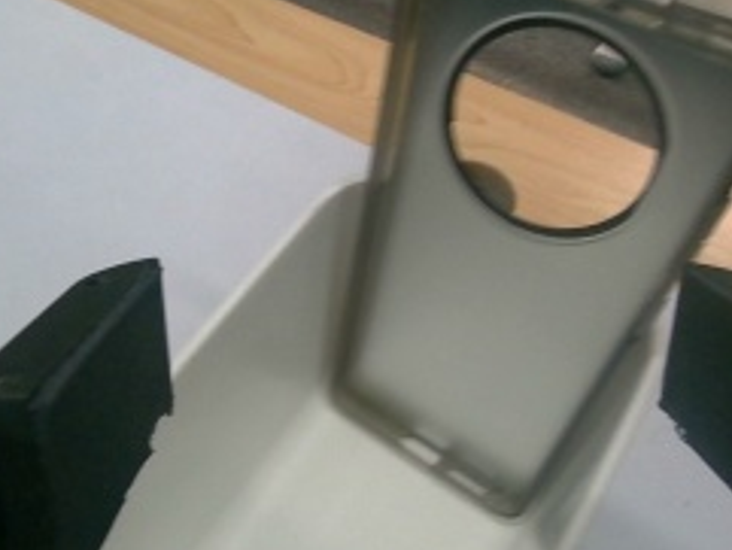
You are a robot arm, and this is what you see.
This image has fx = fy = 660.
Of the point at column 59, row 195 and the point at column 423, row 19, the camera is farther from the point at column 59, row 195.
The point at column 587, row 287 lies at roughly 16.7 cm from the camera.
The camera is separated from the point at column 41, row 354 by 7.0 cm.
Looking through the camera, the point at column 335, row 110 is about 37.7 cm away.
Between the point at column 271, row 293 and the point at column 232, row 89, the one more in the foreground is the point at column 271, row 293.
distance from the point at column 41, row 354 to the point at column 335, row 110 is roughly 32.4 cm
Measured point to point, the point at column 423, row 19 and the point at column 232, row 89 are 22.7 cm apart.
